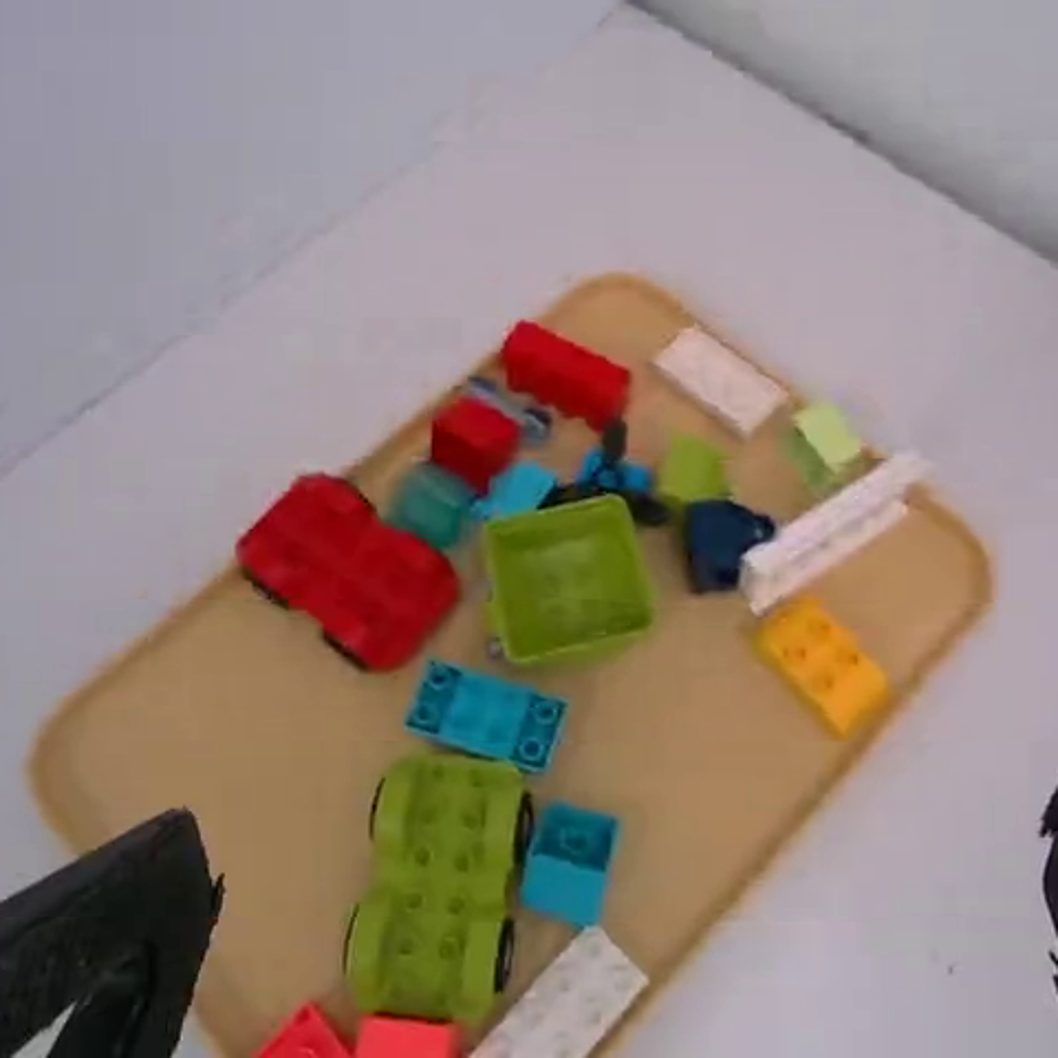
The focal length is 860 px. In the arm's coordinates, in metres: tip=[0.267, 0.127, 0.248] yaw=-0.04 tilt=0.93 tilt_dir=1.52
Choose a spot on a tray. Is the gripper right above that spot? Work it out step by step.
Tray: at (673, 772)
Going straight down, the gripper lands at: (615, 939)
Error right in the image ≈ 0.025 m
Error up in the image ≈ 0.066 m
Image right, in the arm's axes = (cos(yaw), sin(yaw)) = (cos(-0.04), sin(-0.04)) = (0.999, -0.040)
Image up, in the arm's axes = (-sin(yaw), cos(yaw)) = (0.040, 0.999)
Move = error right * image right + error up * image up = 0.025 * (0.999, -0.040) + 0.066 * (0.040, 0.999) = (0.028, 0.065) m
New position = tip + move = (0.267, 0.127) + (0.028, 0.065) = (0.295, 0.192) m
Length of the move = sqrt(0.028^2 + 0.065^2) = 0.071 m
Lined up (within 0.02 m)? 0.071 >= 0.02, so no
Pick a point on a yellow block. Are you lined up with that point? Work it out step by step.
Yellow block: at (825, 668)
Going straight down, the gripper lands at: (615, 939)
Error right in the image ≈ 0.091 m
Error up in the image ≈ 0.106 m
Image right, in the arm's axes = (cos(yaw), sin(yaw)) = (cos(-0.04), sin(-0.04)) = (0.999, -0.040)
Image up, in the arm's axes = (-sin(yaw), cos(yaw)) = (0.040, 0.999)
Move = error right * image right + error up * image up = 0.091 * (0.999, -0.040) + 0.106 * (0.040, 0.999) = (0.095, 0.102) m
New position = tip + move = (0.267, 0.127) + (0.095, 0.102) = (0.362, 0.229) m
Length of the move = sqrt(0.095^2 + 0.102^2) = 0.139 m
Lined up (within 0.02 m)? 0.139 >= 0.02, so no
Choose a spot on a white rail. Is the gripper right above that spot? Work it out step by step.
White rail: at (838, 532)
Going straight down, the gripper lands at: (615, 939)
Error right in the image ≈ 0.098 m
Error up in the image ≈ 0.161 m
Image right, in the arm's axes = (cos(yaw), sin(yaw)) = (cos(-0.04), sin(-0.04)) = (0.999, -0.040)
Image up, in the arm's axes = (-sin(yaw), cos(yaw)) = (0.040, 0.999)
Move = error right * image right + error up * image up = 0.098 * (0.999, -0.040) + 0.161 * (0.040, 0.999) = (0.104, 0.157) m
New position = tip + move = (0.267, 0.127) + (0.104, 0.157) = (0.371, 0.284) m
Length of the move = sqrt(0.104^2 + 0.157^2) = 0.188 m
Lined up (within 0.02 m)? 0.188 >= 0.02, so no
